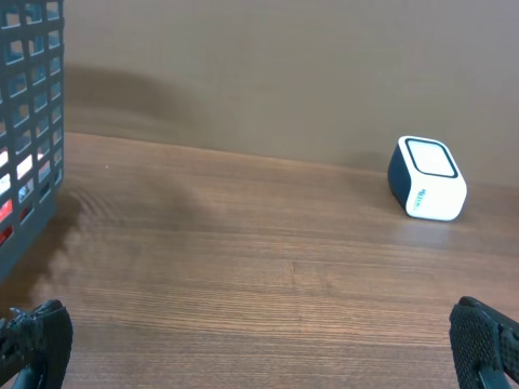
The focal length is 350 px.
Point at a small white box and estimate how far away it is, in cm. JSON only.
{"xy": [425, 177], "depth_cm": 51.0}
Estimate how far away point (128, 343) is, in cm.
27.5
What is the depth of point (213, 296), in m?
0.332
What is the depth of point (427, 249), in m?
0.459
